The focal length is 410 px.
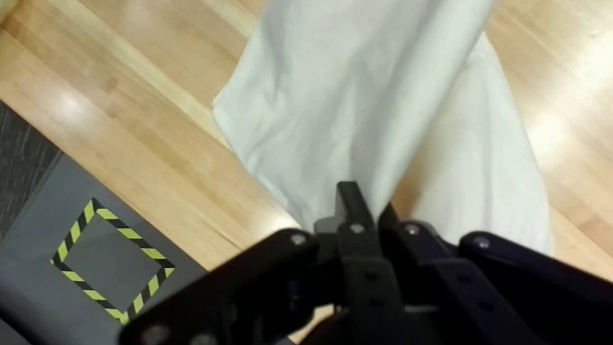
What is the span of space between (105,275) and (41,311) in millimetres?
475

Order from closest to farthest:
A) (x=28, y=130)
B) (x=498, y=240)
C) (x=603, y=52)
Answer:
(x=498, y=240) → (x=603, y=52) → (x=28, y=130)

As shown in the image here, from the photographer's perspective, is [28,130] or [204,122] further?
[28,130]

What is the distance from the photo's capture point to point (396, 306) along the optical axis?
0.088 metres

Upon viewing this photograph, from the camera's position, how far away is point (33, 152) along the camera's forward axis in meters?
1.822

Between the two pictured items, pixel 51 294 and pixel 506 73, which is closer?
pixel 506 73

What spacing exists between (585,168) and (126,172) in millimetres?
592

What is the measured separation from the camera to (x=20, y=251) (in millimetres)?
2006

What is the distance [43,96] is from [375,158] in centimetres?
59.8

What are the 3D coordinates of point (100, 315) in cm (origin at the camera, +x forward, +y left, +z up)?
(202.2, 102.4, -71.3)

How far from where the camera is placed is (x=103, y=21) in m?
0.532

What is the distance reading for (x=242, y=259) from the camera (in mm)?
108

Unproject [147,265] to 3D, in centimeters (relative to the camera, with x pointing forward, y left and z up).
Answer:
(189.7, 74.1, -43.3)

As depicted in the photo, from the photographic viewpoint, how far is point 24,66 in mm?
573

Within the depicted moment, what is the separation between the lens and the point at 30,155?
1.828 meters

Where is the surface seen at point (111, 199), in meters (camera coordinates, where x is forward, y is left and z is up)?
(1.825, 0.877, -0.123)

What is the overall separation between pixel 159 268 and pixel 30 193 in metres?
0.711

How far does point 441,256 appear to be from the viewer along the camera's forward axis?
113 mm

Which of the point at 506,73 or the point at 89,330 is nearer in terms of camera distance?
the point at 506,73

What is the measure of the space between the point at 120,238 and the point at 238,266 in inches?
78.07

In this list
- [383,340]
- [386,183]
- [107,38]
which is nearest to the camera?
[383,340]

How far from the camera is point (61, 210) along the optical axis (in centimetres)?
189.0

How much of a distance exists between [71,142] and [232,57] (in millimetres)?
283
